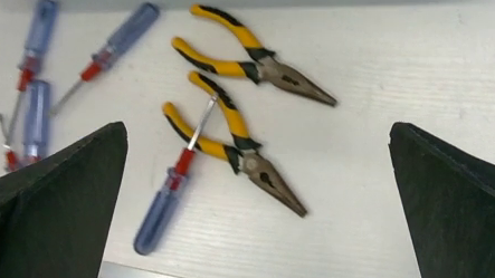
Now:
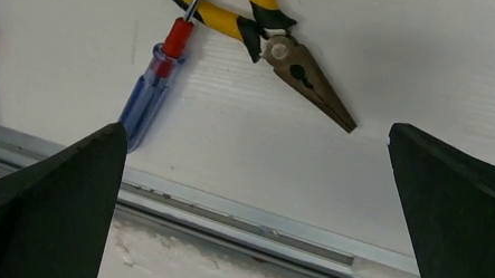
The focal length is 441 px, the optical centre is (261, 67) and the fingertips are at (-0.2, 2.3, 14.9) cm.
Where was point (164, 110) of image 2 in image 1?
[173, 217]
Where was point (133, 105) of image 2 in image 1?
[152, 213]
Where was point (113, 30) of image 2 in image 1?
[139, 163]
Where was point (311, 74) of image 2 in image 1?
[273, 178]
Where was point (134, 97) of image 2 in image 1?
[153, 207]
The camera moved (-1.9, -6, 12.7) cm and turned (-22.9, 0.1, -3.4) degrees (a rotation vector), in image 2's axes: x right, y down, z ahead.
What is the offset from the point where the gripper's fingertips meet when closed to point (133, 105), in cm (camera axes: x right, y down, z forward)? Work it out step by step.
In image 1: (152, 213)
Lens distortion: small
With the camera's turn undone = (152, 213) rotated by (22.9, -0.1, 3.4) degrees = (153, 25)
Shift in y = 25 - 105 = -80 px
Pixels from centre = 25 - 67 = -42 px
Depth = (focal length * move down - pixels from centre * move ahead) / shift = (441 * (-6) - (-42) * 12.7) / (-80) = (-2646 - (-533.4)) / (-80) = -2112.6 / (-80) = 26.4 cm
Right of the camera = (x - centre x) * depth / focal length = (133 - 261) * 26.4 / 441 = -7.7 cm
Down from the camera = (y - centre y) * depth / focal length = (105 - 67) * 26.4 / 441 = 2.3 cm
Offset = (right, down, depth) - fingertips = (-7.7, 2.3, 26.4) - (-0.2, 2.3, 14.9) = (-7.5, 0.0, 11.5) cm
Between the fingers? no
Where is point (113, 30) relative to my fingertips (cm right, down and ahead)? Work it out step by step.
In image 1: (139, 163)
Lens distortion: small
With the camera's turn undone = (139, 163) rotated by (22.9, -0.1, 3.4) degrees = (138, -23)
Shift in y = -23 - 30 = -53 px
Pixels from centre = -23 - 67 = -90 px
Depth = (focal length * move down - pixels from centre * move ahead) / shift = (441 * (-6) - (-90) * 12.7) / (-53) = (-2646 - (-1143)) / (-53) = -1503 / (-53) = 28.4 cm
Right of the camera = (x - centre x) * depth / focal length = (113 - 261) * 28.4 / 441 = -9.5 cm
Down from the camera = (y - centre y) * depth / focal length = (30 - 67) * 28.4 / 441 = -2.4 cm
Offset = (right, down, depth) - fingertips = (-9.5, -2.4, 28.4) - (-0.2, 2.3, 14.9) = (-9.3, -4.7, 13.5) cm
Between the fingers? no
